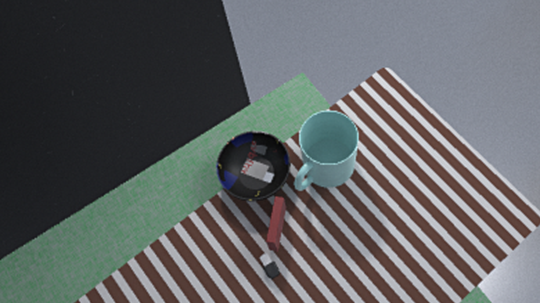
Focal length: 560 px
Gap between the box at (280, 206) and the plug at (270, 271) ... 0.6 cm
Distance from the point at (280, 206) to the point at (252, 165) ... 10.4 cm
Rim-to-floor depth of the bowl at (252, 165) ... 3.5 cm
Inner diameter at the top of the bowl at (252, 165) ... 10.2 cm
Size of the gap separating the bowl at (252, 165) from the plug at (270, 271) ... 7.2 cm
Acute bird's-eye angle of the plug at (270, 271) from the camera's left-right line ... 61°
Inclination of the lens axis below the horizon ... 67°
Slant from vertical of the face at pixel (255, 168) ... 90°
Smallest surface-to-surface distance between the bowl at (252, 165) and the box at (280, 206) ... 0.9 cm
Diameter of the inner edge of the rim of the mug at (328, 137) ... 7.8 cm
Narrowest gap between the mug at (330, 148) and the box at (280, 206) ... 2.1 cm
